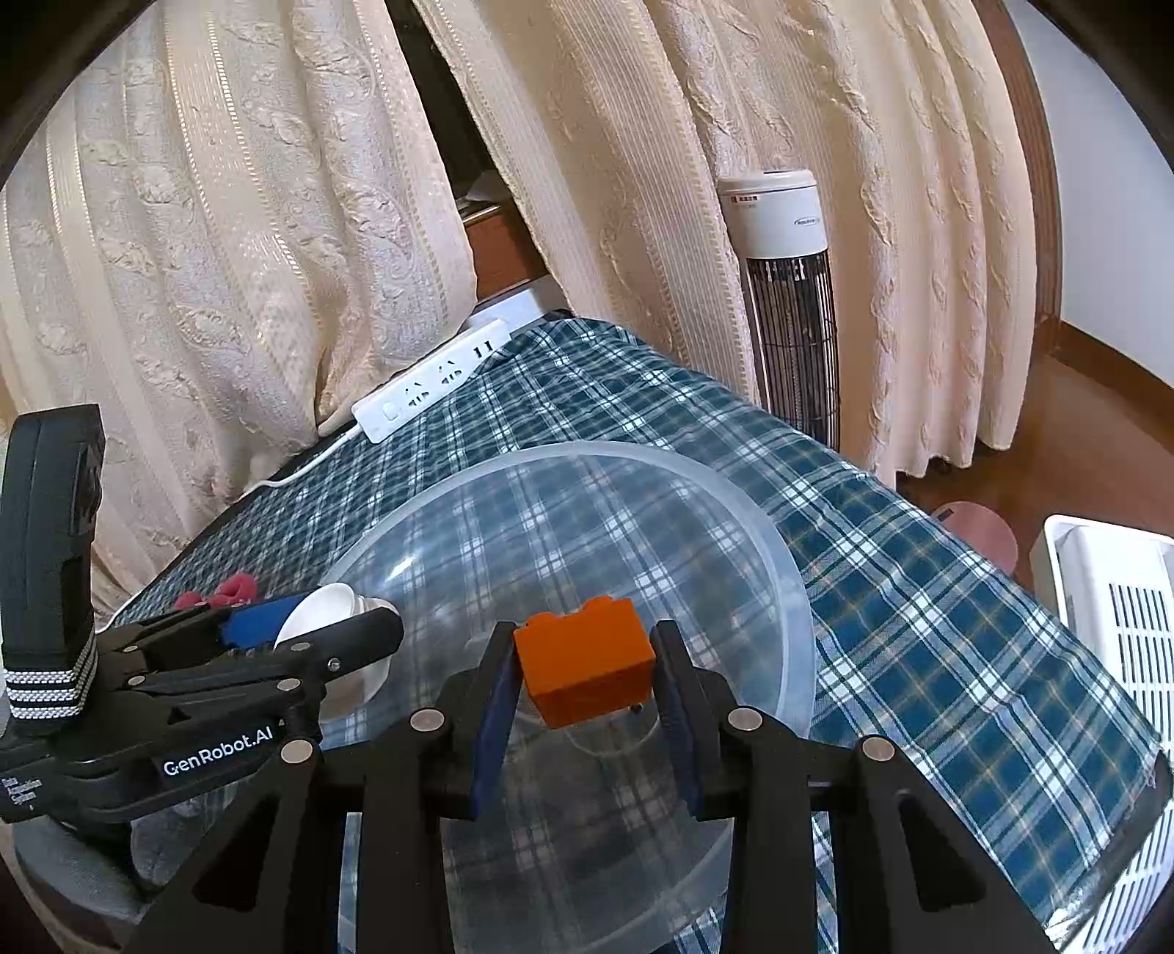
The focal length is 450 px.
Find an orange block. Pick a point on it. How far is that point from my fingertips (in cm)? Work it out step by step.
Where the fingertips would meet: pixel (594, 641), depth ≈ 12.9 cm
Orange block: pixel (588, 660), depth ≈ 10.4 cm
Forward = object depth - fingertip depth = 10.4 - 12.9 = -2.5 cm
Right of the fingertips ≈ -0.1 cm
Down from the fingertips ≈ -0.2 cm
Straight-line distance = √(forward² + right² + down²) = √((-2.5)² + (-0.1)² + (-0.2)²) = 2.5 cm
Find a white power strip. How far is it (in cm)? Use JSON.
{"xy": [450, 365], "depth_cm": 43.8}
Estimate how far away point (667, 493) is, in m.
0.212
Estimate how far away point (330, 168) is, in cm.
26.2
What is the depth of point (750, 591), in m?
0.161
